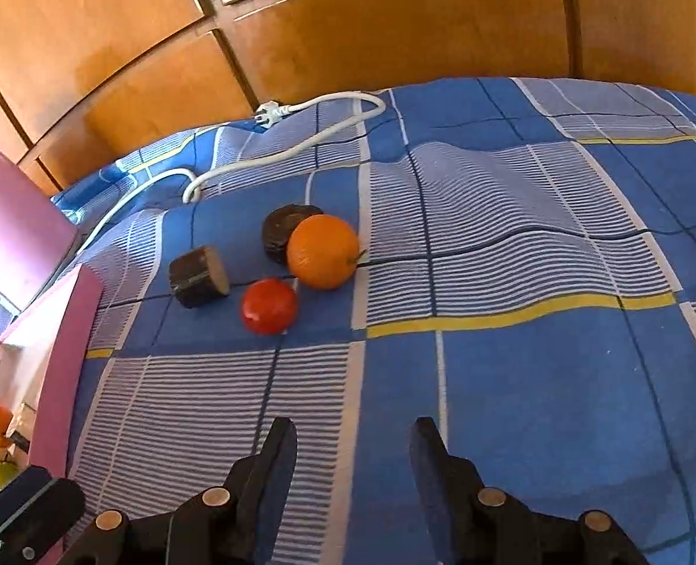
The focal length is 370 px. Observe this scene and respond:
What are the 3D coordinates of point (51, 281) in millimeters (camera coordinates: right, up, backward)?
(-344, 14, -325)

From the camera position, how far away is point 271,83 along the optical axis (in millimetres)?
376

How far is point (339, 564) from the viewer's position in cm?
9.9

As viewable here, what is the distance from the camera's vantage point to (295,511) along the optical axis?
0.384ft

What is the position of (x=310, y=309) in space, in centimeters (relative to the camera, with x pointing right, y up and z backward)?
(-2.0, -1.4, -18.9)

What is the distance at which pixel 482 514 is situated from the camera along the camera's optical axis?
64 millimetres

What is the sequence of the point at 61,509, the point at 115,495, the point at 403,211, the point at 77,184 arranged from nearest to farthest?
the point at 61,509
the point at 115,495
the point at 403,211
the point at 77,184

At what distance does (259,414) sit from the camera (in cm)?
15.2

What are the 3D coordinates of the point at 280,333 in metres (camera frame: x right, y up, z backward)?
(-0.034, -0.026, -0.183)

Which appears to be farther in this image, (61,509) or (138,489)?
(138,489)

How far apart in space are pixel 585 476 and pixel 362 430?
8.7 centimetres

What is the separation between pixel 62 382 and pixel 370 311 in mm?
205

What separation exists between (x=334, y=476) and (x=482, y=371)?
0.072 meters

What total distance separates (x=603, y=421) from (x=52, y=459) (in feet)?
0.907

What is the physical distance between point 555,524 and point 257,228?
0.762 feet

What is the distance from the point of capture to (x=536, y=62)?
32.5 centimetres

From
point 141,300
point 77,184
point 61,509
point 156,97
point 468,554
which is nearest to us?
point 468,554

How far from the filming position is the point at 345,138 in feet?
0.986

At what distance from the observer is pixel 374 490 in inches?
4.58

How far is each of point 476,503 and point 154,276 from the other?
26.7 cm

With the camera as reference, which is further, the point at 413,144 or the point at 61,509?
the point at 413,144

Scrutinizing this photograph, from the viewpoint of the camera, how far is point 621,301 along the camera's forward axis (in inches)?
5.35

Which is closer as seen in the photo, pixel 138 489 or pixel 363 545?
pixel 363 545
